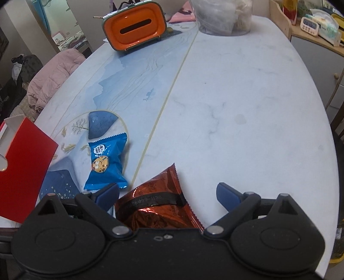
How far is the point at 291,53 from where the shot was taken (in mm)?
281

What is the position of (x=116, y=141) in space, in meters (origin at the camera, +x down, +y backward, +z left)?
(-0.007, -0.224, 0.075)

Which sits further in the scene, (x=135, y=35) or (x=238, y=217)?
(x=135, y=35)

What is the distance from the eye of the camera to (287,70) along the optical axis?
0.825 feet

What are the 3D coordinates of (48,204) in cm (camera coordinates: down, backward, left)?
(3.4, -6.8, 6.9)

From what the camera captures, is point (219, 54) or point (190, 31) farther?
point (190, 31)

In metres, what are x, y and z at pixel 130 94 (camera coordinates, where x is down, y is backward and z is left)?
(-0.109, -0.317, 0.080)

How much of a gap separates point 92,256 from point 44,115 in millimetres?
543

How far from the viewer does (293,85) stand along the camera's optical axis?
228 millimetres

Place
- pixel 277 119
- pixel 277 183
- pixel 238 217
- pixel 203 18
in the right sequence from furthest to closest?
pixel 203 18, pixel 277 119, pixel 277 183, pixel 238 217

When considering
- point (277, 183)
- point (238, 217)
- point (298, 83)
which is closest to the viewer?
point (238, 217)

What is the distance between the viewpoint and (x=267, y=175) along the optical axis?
17.1 cm

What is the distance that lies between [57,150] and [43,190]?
9.6 cm

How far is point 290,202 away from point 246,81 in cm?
25.5

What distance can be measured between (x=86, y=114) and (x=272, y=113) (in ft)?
1.201

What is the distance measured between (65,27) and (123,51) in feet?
12.809

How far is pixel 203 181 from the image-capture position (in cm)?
19.1

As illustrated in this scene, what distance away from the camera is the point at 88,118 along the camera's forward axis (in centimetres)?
31.5

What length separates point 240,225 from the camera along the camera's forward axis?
0.056 meters

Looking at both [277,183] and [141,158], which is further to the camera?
[141,158]

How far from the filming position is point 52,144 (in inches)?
11.15

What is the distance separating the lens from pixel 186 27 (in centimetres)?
47.4

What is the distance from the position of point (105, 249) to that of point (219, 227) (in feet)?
0.149
